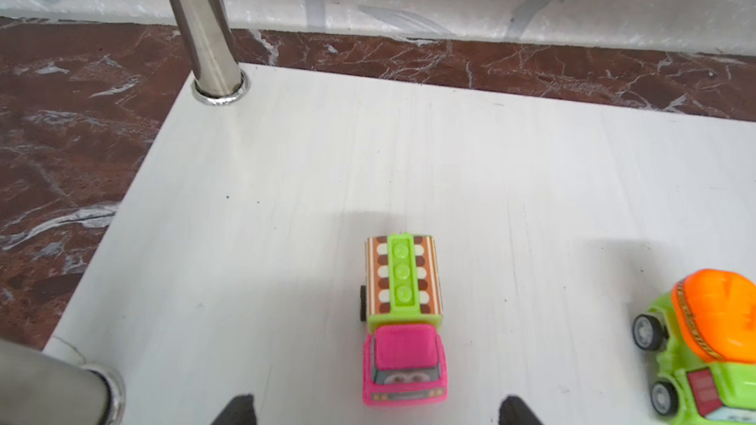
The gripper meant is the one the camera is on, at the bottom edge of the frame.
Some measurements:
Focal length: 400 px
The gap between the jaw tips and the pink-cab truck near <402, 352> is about 3.2 centimetres.
